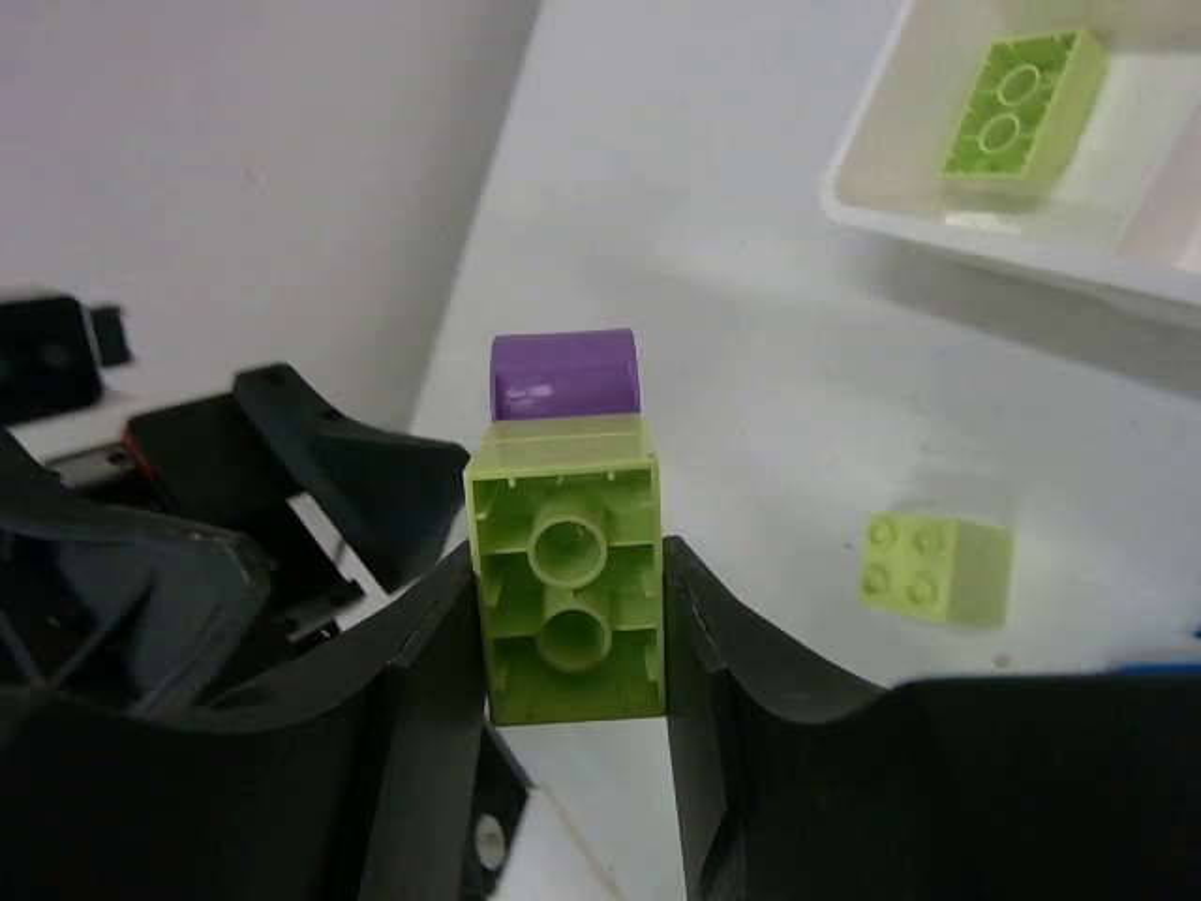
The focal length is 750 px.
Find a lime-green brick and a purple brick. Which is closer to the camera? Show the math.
Lime-green brick: pixel (565, 530), depth ≈ 13.0 cm
Purple brick: pixel (569, 374), depth ≈ 16.0 cm
Compare the depths: 13.0 < 16.0
Closer: lime-green brick
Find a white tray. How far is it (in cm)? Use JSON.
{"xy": [877, 188], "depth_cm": 25.6}
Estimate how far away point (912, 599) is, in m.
0.227
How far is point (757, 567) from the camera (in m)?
0.329
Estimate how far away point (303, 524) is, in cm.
27.6
